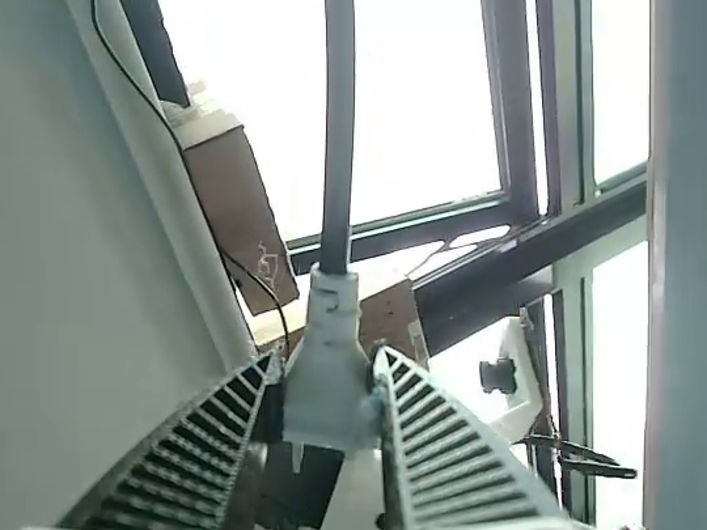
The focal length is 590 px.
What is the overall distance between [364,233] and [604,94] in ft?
1.30

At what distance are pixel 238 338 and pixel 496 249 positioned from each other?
1.544ft

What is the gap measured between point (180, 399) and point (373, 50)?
49.9 centimetres

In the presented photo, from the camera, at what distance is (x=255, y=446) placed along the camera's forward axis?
105 millimetres

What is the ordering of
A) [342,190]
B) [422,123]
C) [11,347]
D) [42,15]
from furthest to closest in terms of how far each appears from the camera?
[422,123], [11,347], [42,15], [342,190]

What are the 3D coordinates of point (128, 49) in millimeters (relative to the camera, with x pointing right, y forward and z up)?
(-141, 374, 136)

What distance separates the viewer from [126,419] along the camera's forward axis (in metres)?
0.49

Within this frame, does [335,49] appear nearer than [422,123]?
Yes

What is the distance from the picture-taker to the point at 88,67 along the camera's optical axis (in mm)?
384

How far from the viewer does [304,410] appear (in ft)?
0.40

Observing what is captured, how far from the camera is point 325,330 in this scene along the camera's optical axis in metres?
0.12

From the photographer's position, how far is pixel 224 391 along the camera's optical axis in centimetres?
11.2

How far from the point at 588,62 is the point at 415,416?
83.3cm

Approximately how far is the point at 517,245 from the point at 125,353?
1.889ft

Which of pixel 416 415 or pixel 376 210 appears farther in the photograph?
pixel 376 210

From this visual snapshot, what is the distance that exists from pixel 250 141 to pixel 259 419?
1.212ft

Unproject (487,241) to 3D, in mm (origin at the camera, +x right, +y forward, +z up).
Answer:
(196, 873, 34)

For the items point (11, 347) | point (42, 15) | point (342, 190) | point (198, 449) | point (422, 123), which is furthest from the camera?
point (422, 123)

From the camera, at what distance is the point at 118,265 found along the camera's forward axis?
442 mm

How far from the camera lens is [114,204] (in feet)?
1.39

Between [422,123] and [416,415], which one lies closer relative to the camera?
[416,415]

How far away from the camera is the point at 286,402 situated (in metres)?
0.12

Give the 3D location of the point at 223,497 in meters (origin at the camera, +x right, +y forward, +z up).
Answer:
(-0.019, 0.087, -0.035)
